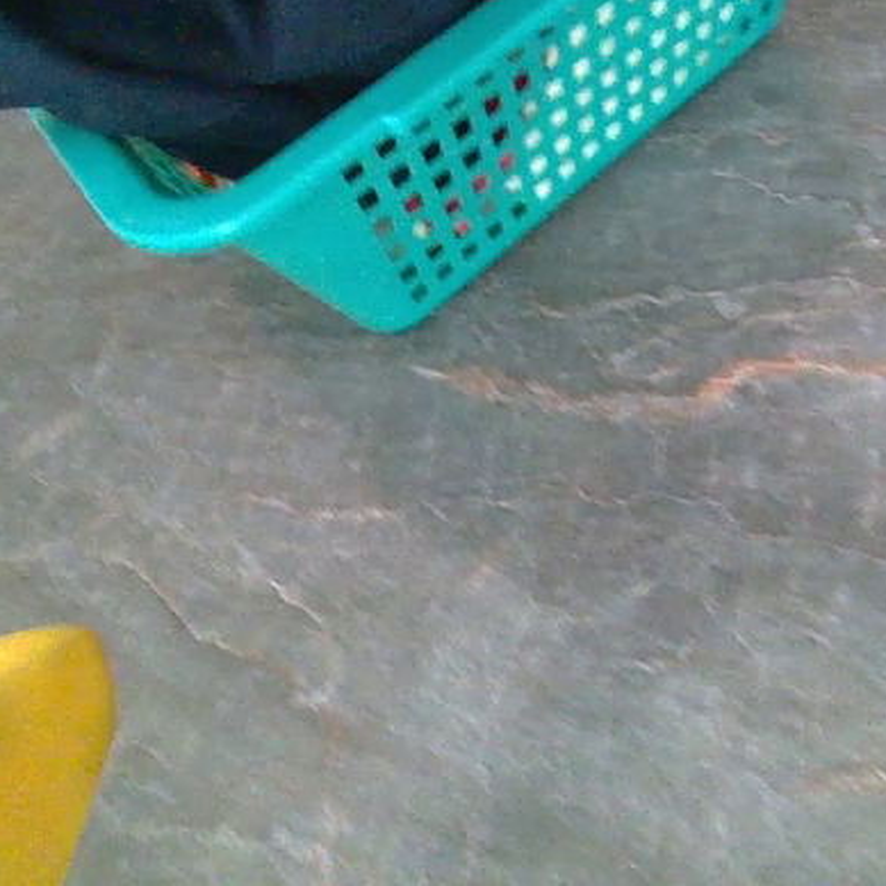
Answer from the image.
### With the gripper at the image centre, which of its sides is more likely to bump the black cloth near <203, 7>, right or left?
Left

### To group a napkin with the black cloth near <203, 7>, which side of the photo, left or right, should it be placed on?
Left

